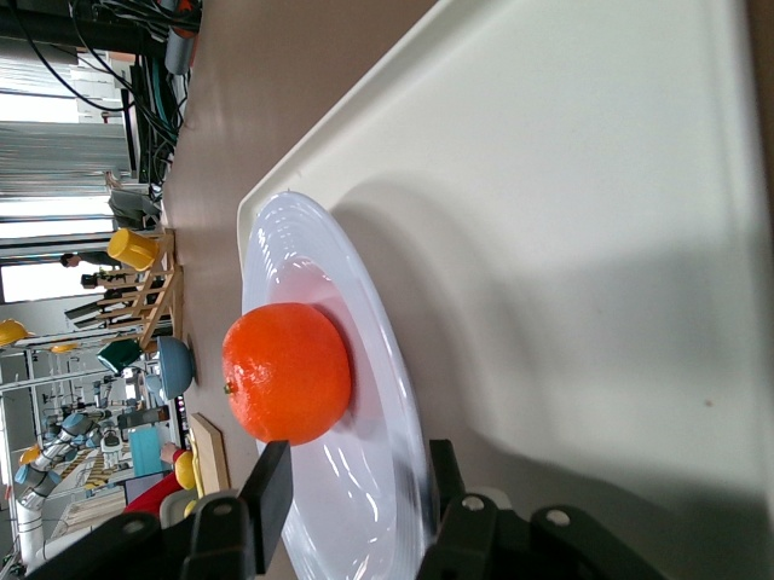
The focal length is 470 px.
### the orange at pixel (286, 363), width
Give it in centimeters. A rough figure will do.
6 centimeters

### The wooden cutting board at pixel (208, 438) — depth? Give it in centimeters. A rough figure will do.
77 centimeters

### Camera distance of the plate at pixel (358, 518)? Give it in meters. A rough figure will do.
0.24 meters

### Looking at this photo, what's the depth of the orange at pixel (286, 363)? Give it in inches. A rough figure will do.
9 inches

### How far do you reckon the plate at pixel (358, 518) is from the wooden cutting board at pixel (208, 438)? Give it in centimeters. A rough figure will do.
61 centimeters

